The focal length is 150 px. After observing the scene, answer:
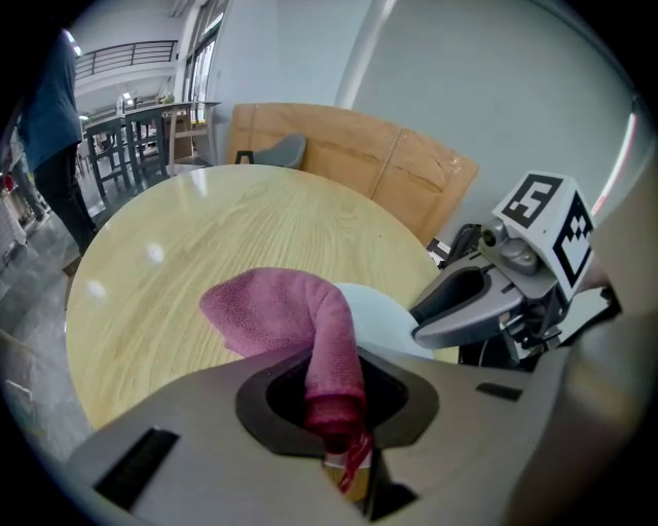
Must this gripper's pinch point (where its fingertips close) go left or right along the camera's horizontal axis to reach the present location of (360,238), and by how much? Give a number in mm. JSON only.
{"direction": "right", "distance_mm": 44}

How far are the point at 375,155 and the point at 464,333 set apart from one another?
88.1 cm

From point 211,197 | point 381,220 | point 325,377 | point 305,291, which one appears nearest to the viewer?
point 325,377

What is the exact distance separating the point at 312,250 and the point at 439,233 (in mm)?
1000

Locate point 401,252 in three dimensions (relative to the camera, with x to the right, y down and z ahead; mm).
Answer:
(132, -21, 270)

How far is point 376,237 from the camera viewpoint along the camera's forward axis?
277 mm

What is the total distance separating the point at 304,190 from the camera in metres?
0.332

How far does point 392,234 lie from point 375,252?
0.092 meters

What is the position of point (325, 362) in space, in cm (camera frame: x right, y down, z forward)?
(-0.2, 4.9, 6.9)

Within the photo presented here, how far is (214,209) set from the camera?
20.6 centimetres

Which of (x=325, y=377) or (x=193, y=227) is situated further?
(x=193, y=227)

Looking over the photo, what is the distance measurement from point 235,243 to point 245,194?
0.460 ft

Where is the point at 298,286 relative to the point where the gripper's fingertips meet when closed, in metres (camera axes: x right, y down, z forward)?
(-0.033, -0.035, 0.012)

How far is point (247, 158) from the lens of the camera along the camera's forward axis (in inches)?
37.03

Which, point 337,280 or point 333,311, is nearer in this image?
point 333,311

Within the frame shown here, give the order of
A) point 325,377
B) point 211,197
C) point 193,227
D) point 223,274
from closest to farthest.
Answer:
point 325,377, point 223,274, point 193,227, point 211,197

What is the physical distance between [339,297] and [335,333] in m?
0.029

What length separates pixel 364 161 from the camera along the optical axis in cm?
74.9

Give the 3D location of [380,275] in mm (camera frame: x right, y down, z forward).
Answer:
(72, 17, 211)

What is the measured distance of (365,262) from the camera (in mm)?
220

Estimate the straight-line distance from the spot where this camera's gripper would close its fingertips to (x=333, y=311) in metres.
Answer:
0.023

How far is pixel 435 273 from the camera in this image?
256 millimetres

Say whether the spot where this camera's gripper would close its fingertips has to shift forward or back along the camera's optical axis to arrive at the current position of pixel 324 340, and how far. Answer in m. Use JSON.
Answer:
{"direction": "back", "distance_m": 0.026}

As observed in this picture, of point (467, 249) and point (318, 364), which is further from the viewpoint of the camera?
point (467, 249)

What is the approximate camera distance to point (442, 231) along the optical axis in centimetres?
85.3

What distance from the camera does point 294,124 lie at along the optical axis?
0.823 meters

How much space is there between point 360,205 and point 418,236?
1.931 feet
